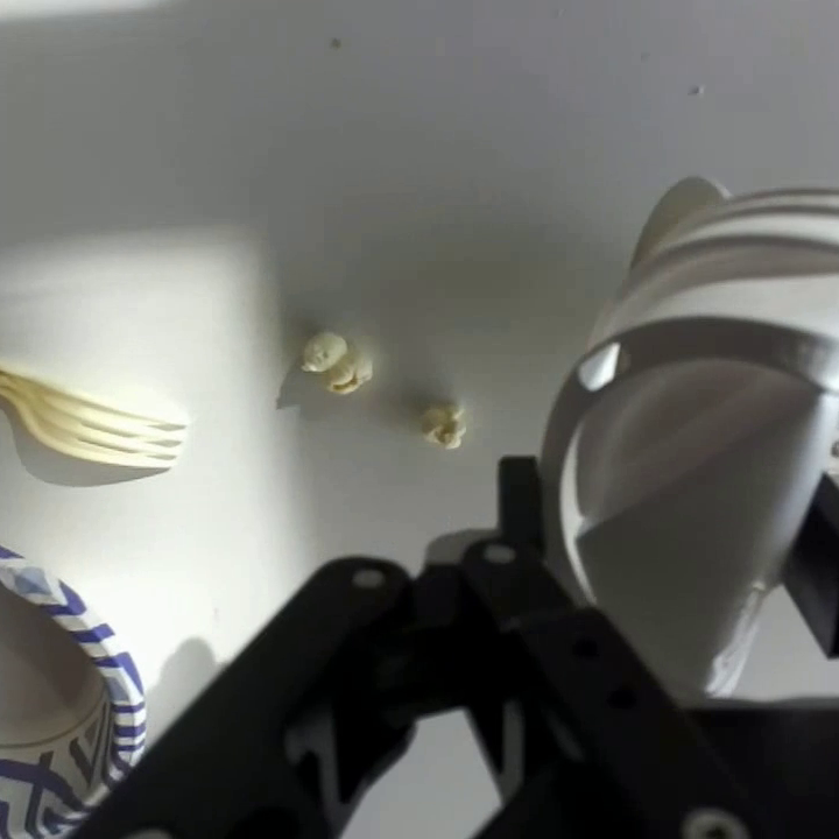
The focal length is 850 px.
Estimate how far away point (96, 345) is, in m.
0.302
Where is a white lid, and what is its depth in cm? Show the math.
Position in the image: (702, 466)
Edge pixels: (587, 348), (828, 463)
Size in the image = sqrt((828 - 587)^2 + (463 - 348)^2) = 267 px
Physical size: about 4.4 cm
Depth = focal length * physical size / size in the image = 850 * 4.4 / 267 = 14.0 cm
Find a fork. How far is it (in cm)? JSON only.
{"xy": [73, 421], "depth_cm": 30.3}
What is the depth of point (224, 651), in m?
0.358
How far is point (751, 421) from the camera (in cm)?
14.1
